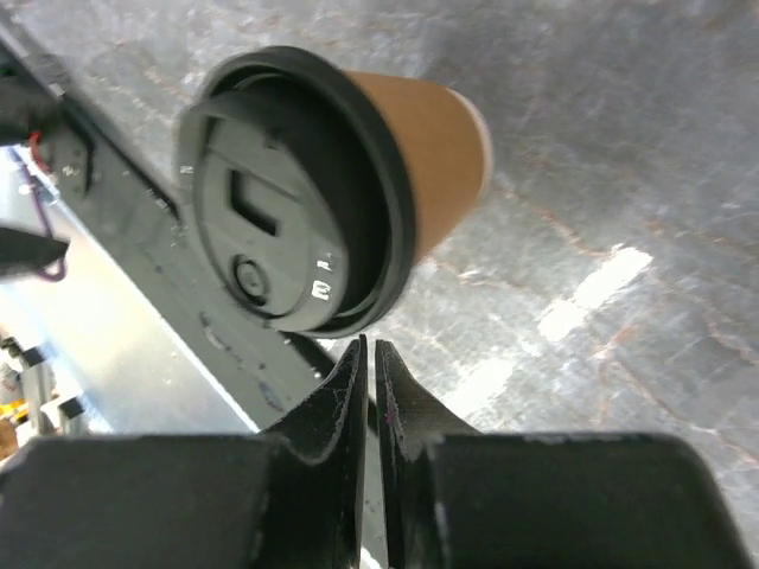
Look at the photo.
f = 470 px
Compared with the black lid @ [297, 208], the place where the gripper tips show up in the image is lower.
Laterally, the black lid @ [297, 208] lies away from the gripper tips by 1.9 centimetres left.
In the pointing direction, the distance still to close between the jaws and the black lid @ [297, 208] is 1.2 centimetres.
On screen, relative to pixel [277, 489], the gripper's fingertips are higher.
